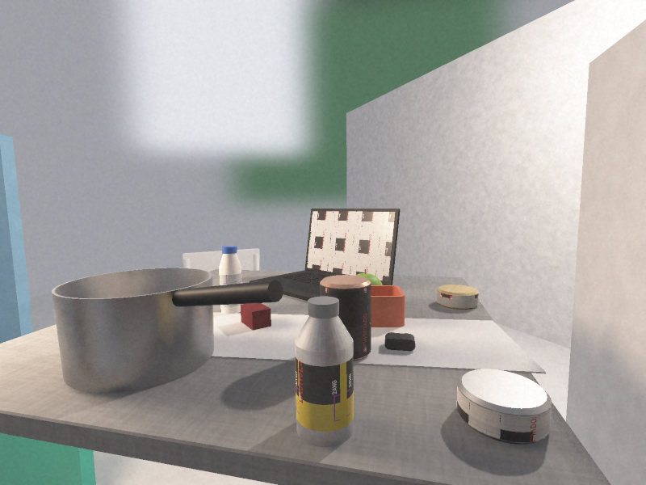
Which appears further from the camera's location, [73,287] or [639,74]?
[639,74]

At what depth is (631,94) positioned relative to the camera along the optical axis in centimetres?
74.3

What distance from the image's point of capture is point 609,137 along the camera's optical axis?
826 millimetres

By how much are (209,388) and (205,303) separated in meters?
0.111

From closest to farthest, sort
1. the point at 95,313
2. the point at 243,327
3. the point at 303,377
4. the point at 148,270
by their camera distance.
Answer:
the point at 303,377, the point at 95,313, the point at 148,270, the point at 243,327

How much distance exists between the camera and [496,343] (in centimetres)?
55.1

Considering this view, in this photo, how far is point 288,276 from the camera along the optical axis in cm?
102.5

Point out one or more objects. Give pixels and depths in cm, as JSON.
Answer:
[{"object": "pot", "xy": [142, 325], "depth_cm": 42.1}, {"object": "block", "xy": [255, 315], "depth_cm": 62.3}, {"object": "can", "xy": [504, 406], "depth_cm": 32.4}, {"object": "laptop", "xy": [345, 248], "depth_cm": 102.0}]

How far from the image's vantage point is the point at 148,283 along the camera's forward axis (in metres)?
0.597

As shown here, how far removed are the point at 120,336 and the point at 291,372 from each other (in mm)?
212

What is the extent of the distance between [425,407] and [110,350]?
0.366 m

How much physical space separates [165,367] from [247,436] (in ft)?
0.537

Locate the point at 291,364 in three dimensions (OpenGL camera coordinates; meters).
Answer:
(-0.043, -0.170, -0.491)

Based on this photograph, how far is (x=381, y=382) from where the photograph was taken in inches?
17.28

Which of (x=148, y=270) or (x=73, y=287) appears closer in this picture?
(x=73, y=287)

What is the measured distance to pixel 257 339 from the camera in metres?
0.582

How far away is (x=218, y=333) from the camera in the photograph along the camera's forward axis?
61.0 centimetres

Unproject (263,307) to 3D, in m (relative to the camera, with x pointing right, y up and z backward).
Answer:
(-0.108, -0.119, -0.644)
